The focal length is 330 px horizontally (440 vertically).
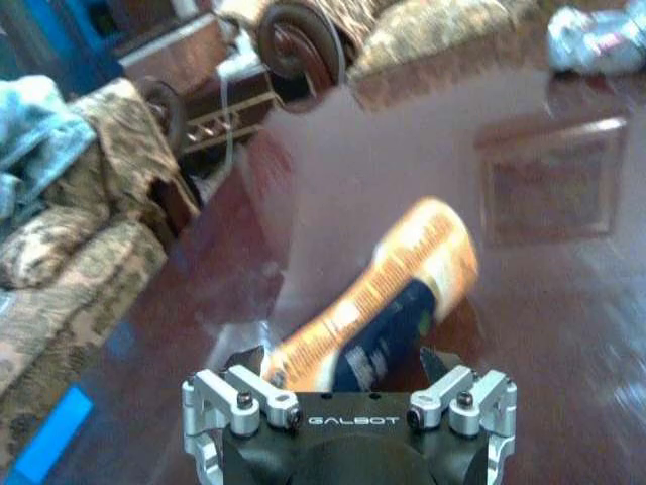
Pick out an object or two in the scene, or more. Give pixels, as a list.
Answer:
- tan-and-dark bottle [379,299]

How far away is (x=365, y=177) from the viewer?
48.6cm

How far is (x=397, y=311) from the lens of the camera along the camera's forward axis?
22.6 centimetres

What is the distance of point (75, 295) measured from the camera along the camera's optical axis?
741 millimetres

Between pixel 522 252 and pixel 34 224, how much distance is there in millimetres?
1091

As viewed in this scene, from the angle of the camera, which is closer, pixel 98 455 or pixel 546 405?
pixel 546 405

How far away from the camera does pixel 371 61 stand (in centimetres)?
116.3

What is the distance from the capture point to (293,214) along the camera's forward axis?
1.597ft

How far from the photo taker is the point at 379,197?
1.433 feet

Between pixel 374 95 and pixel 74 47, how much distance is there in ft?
7.701

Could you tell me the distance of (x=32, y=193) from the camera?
2.881 feet

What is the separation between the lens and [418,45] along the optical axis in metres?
1.088

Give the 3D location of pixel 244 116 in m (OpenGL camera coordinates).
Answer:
(-0.382, 0.468, -1.554)

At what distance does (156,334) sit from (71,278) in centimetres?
54.8

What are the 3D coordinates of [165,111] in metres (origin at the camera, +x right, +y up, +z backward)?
(-0.534, 0.342, -1.088)

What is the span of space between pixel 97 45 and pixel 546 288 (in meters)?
2.646

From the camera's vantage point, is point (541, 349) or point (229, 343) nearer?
point (541, 349)
